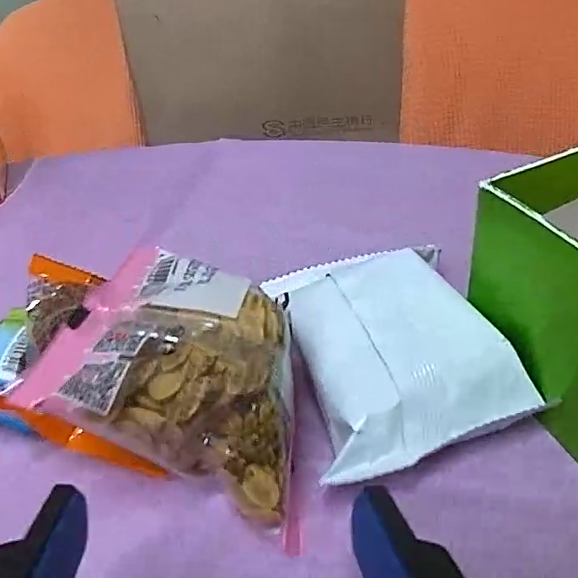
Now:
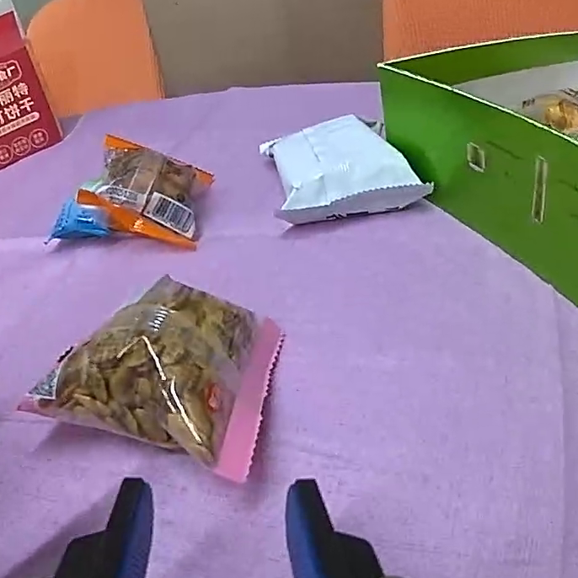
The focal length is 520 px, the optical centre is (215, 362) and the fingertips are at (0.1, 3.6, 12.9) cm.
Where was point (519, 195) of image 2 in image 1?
out of view
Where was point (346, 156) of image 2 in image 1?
[426, 348]
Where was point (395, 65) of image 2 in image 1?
[496, 181]
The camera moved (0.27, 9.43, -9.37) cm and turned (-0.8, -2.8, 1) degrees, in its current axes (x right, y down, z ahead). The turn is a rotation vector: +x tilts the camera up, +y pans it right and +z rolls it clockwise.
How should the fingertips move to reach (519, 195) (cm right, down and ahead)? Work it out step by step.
In image 1: out of view, so can't triangulate
Depth: about 17.7 cm
Right of the camera: about 12.4 cm
Down from the camera: about -6.8 cm
From the fingertips = (right, down, depth) - fingertips = (12.4, -6.8, 17.7) - (0.1, 3.6, 12.9) = (12.3, -10.4, 4.8) cm
Is that point where the fingertips would close? no
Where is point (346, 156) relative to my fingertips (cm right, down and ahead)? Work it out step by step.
In image 1: (426, 348)
Lens distortion: too large to triangulate
Depth: about 23.9 cm
Right of the camera: about 6.6 cm
Down from the camera: about -10.3 cm
From the fingertips = (right, down, depth) - fingertips = (6.6, -10.3, 23.9) - (0.1, 3.6, 12.9) = (6.5, -13.9, 11.0) cm
Is that point where the fingertips would close? no
